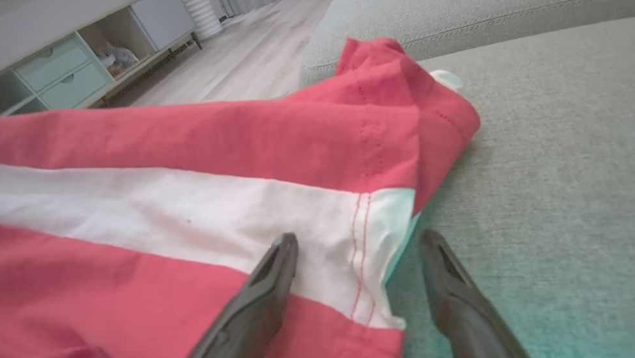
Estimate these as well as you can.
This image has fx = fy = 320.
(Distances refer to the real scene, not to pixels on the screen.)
Work out how far the point at (168, 124) is from the point at (329, 212).

7.7 centimetres

When you look at this picture and think about how far things are from the camera, which would you say is nearer, the point at (235, 173) or the point at (329, 212)?

The point at (329, 212)

Which would the camera see as farther away: the point at (552, 344) or the point at (103, 63)?

The point at (103, 63)

So how far away from us is the point at (168, 124) in this picture?

13.5 centimetres

From where the camera is, is the point at (285, 22) the more distant one compared to the point at (134, 174)? (yes/no)

Yes

How far apart are the point at (134, 174) and the point at (285, 22) in real space, point to point?

275.1 centimetres

Estimate the distance that separates the point at (103, 63) and the point at (235, 173).

275.5 centimetres

